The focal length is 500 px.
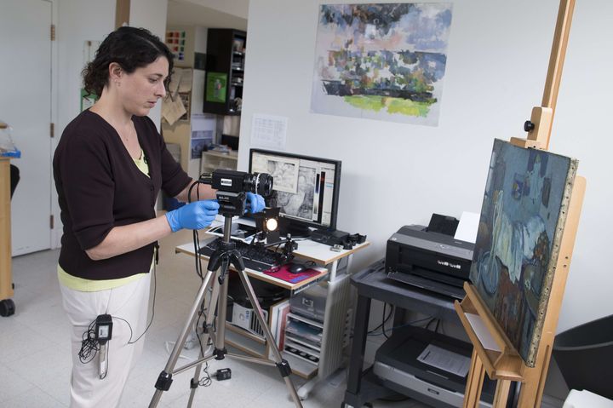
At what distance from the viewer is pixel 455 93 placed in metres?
2.47

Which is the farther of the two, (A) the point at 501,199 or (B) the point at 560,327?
(B) the point at 560,327

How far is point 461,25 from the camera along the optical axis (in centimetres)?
242

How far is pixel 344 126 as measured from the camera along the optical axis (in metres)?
2.80

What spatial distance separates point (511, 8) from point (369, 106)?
0.81 metres

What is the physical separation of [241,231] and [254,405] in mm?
868

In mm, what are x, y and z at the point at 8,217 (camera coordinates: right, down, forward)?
(-1774, 81, 2982)

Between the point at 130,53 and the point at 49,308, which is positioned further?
the point at 49,308

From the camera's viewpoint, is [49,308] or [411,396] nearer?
[411,396]

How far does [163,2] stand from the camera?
13.4ft

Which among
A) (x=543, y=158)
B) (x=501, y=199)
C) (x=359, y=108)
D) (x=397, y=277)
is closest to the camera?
(x=543, y=158)

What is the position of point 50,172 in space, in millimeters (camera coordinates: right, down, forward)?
(-2098, -258, 4102)

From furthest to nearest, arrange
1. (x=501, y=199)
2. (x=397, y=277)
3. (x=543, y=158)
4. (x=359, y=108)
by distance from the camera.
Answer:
1. (x=359, y=108)
2. (x=397, y=277)
3. (x=501, y=199)
4. (x=543, y=158)

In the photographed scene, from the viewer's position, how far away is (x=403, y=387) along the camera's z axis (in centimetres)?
224

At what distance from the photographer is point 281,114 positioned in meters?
3.00

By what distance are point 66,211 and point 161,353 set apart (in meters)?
1.54

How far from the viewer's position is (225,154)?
5.91 meters

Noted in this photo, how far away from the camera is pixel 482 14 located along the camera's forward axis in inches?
93.0

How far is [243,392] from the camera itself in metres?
2.48

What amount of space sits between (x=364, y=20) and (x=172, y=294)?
2.23 meters

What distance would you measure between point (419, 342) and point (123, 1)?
128 inches

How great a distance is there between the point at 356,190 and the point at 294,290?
31.1 inches

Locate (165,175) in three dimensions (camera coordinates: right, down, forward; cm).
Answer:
(-54, -11, 191)
